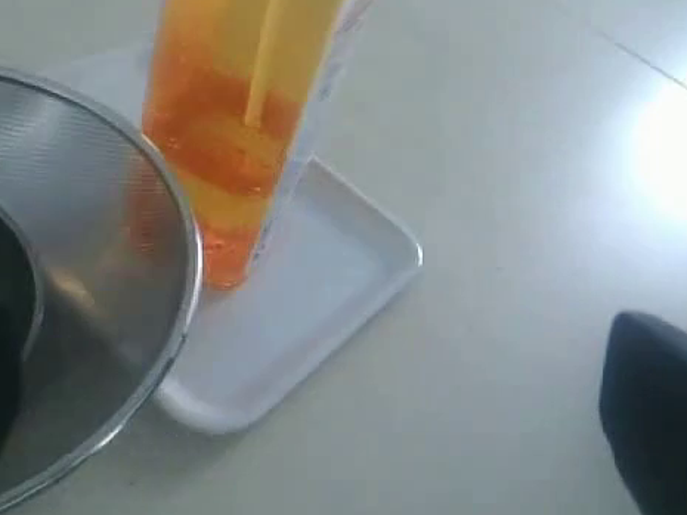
**Question:** am i right that the bottle at (245, 87) is further from camera than the tray at (318, 294)
**Answer:** nope

**Question:** Is it the case that the spot at (299, 484) lies farther from the camera than the spot at (597, 245)?
**Answer:** nope

**Question:** distance from camera to the spot at (441, 294)?
**Answer:** roughly 0.437 metres

**Question:** quick q: the spot at (294, 30) farther from cam than the spot at (404, 356)?
**Answer:** nope

